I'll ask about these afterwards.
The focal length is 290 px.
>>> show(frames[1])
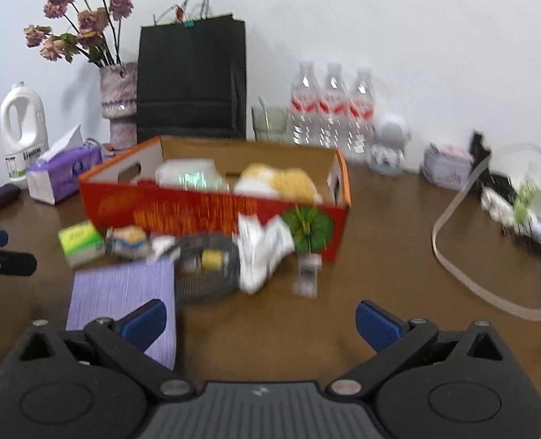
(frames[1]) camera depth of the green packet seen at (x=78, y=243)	281 mm
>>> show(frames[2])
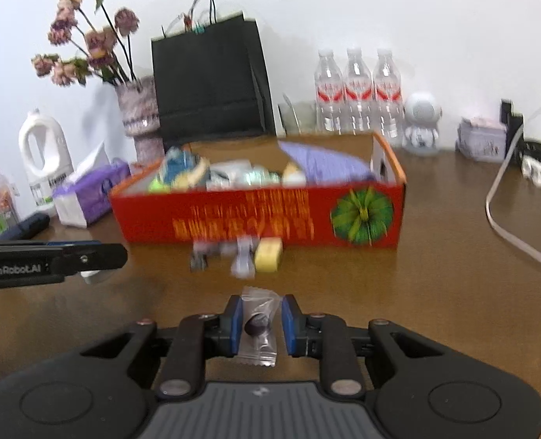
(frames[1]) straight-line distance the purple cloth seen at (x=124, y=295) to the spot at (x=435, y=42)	748 mm
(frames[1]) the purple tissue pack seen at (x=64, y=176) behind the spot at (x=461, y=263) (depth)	100 mm
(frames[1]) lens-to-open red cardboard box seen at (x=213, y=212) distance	298 mm
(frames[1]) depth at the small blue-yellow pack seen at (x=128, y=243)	285 mm
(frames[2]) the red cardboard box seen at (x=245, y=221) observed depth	289 mm
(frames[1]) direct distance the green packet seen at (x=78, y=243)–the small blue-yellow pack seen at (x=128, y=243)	68 mm
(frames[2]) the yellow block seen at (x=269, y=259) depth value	267 mm
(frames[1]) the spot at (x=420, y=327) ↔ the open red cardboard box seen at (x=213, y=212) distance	246 mm
